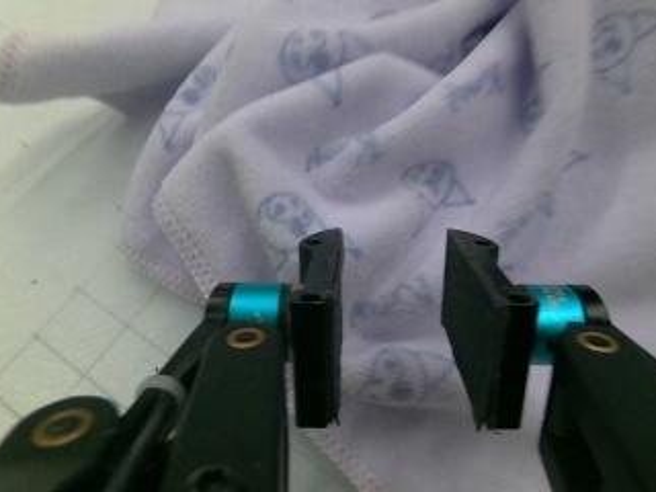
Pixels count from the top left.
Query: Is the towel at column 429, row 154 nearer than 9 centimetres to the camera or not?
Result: nope
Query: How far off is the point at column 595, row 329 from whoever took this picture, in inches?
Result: 2.8 inches
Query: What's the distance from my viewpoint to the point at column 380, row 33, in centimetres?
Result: 16.4 centimetres
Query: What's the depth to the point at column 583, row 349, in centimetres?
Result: 6.7 centimetres
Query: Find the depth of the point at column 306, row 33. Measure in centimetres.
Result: 15.8 centimetres
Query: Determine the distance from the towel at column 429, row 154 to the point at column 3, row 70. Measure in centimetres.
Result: 14.3 centimetres
